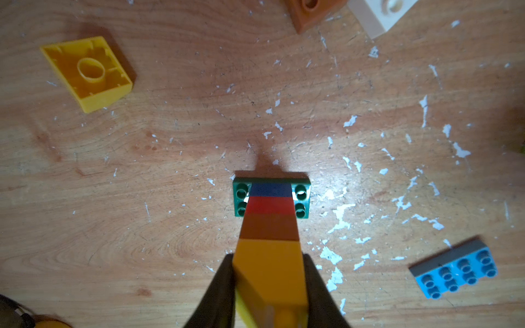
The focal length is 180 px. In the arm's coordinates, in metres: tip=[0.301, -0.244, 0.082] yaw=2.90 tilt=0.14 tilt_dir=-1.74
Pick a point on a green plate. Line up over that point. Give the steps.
Green plate: at (242, 195)
Going straight down, the gripper lands at: (265, 262)
Error right in the image ≈ -0.019 m
Error up in the image ≈ 0.002 m
Image right, in the arm's axes = (cos(yaw), sin(yaw)) = (cos(2.90), sin(2.90)) = (-0.971, 0.239)
Image up, in the arm's axes = (-sin(yaw), cos(yaw)) = (-0.239, -0.971)
Move = error right × image right + error up × image up = -0.019 × (-0.971, 0.239) + 0.002 × (-0.239, -0.971) = (0.018, -0.006) m
New position = tip + move = (0.301, -0.244) + (0.018, -0.006) = (0.319, -0.250) m
Distance to move = √(0.018² + (-0.006)²) = 0.019 m
Lined up to begin with (within 0.02 m)? 0.019 < 0.02, so yes
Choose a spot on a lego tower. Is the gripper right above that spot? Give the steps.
Lego tower: at (270, 215)
Going straight down, the gripper lands at: (265, 262)
Error right in the image ≈ 0.003 m
Error up in the image ≈ 0.012 m
Image right, in the arm's axes = (cos(yaw), sin(yaw)) = (cos(2.90), sin(2.90)) = (-0.971, 0.239)
Image up, in the arm's axes = (-sin(yaw), cos(yaw)) = (-0.239, -0.971)
Move = error right × image right + error up × image up = 0.003 × (-0.971, 0.239) + 0.012 × (-0.239, -0.971) = (-0.006, -0.011) m
New position = tip + move = (0.301, -0.244) + (-0.006, -0.011) = (0.295, -0.255) m
Distance to move = √((-0.006)² + (-0.011)²) = 0.013 m
Lined up (within 0.02 m)? 0.013 < 0.02, so yes
